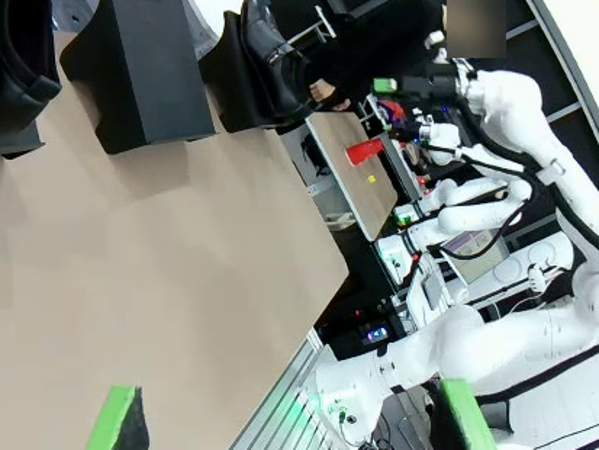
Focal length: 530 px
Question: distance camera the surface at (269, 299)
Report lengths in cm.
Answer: 86.2 cm

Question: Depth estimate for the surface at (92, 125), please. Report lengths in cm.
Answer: 64.0 cm

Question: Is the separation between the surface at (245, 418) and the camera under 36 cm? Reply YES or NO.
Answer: NO

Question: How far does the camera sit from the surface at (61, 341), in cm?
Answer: 44.7 cm

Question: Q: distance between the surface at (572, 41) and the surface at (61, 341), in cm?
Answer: 436.5 cm

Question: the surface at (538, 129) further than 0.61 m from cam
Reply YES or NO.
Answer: YES

